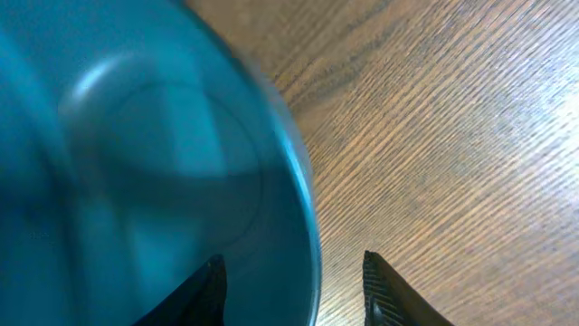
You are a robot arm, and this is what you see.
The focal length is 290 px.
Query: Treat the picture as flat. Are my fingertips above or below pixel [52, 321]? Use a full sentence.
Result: The fingertips appear above pixel [52, 321] in the picture.
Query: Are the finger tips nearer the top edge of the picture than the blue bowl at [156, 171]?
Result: No.
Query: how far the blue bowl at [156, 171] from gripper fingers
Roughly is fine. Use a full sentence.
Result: The Euclidean distance from the gripper fingertips to the blue bowl at [156, 171] is 4 in.
